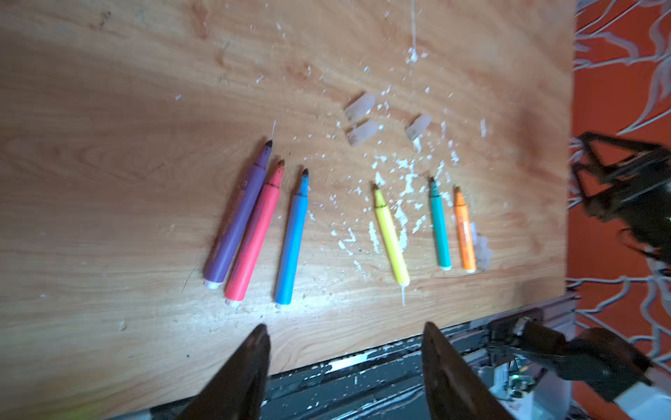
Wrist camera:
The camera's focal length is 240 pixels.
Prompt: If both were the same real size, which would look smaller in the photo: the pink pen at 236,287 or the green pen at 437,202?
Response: the green pen

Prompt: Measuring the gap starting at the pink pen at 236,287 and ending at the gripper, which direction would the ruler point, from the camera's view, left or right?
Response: right

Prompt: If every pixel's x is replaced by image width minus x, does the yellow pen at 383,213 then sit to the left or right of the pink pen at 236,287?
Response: left

